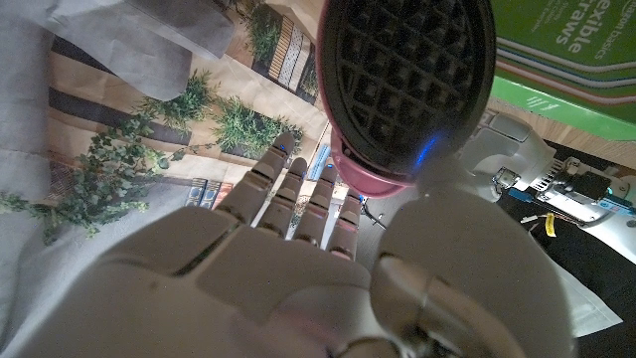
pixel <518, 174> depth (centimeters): 30.3
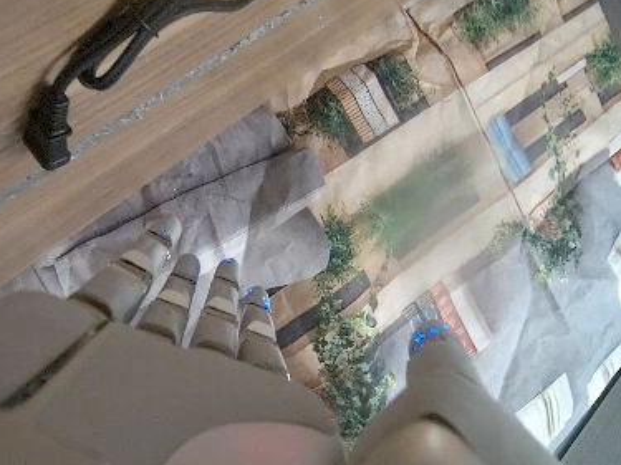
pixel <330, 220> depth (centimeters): 62.8
